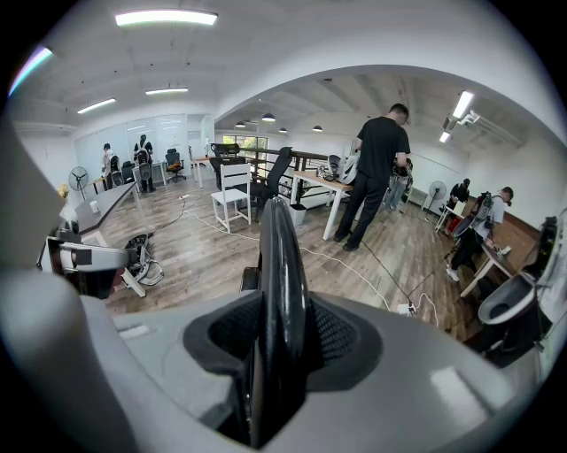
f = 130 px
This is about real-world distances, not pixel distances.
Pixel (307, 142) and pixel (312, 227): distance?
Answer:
537 cm
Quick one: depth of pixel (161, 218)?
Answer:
179 cm
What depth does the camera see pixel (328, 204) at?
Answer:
286 cm
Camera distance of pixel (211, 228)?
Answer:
174 cm
